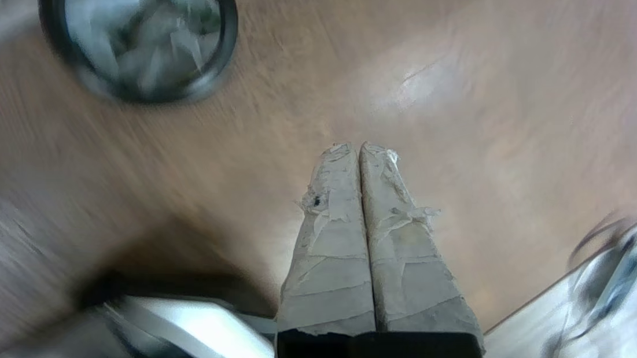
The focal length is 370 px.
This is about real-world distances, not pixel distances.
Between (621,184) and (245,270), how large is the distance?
1123 millimetres

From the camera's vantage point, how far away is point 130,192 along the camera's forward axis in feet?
2.50

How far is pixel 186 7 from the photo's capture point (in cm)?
49.3

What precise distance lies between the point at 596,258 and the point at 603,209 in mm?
156

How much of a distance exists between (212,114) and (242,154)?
0.10 metres

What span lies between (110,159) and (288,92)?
0.38 meters

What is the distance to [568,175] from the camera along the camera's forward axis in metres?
1.04

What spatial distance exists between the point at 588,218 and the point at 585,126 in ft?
0.92

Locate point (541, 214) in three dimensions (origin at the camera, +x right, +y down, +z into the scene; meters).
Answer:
(0.630, 0.101, 1.042)

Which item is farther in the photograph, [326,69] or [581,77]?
[581,77]

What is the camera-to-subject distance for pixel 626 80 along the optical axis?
1029mm

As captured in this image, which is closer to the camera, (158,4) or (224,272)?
(158,4)

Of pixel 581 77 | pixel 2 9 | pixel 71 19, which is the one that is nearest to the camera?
pixel 71 19

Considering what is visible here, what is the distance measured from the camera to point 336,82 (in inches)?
32.32

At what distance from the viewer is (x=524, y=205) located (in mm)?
1019

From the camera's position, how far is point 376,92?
0.85 metres

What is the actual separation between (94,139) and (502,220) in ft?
3.27

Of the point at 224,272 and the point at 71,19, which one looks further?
the point at 224,272

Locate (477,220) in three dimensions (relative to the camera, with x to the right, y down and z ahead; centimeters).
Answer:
(42.3, 10.9, 98.8)

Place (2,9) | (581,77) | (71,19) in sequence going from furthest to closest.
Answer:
(581,77)
(2,9)
(71,19)

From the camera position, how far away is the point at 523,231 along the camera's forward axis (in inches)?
40.81

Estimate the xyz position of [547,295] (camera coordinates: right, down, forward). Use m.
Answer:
(0.690, 0.351, 1.113)

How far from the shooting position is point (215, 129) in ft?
2.56
